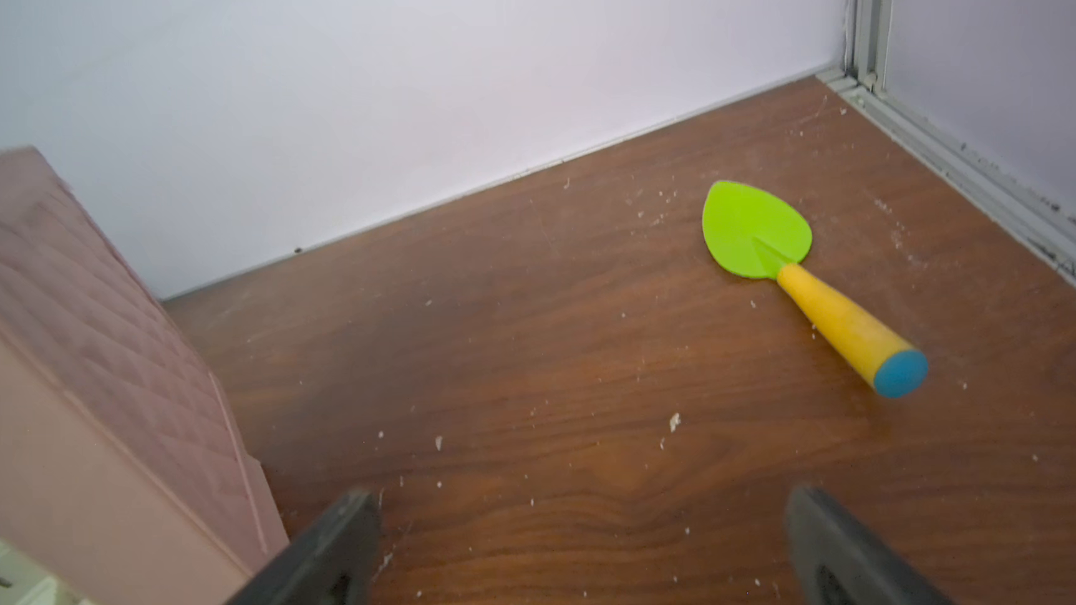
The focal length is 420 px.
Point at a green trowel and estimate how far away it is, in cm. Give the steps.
Location: (795, 269)
Endpoints: (707, 196), (926, 374)
Size in pixels = sqrt((926 - 707)^2 + (374 - 196)^2) = 282 px
Real size: about 20.5 cm
Distance from the camera = focal length * real size / size in pixels = 420 * 20.5 / 282 = 30.5 cm
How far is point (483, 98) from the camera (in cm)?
53.6
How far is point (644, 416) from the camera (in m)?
0.269
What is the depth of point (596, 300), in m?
0.356
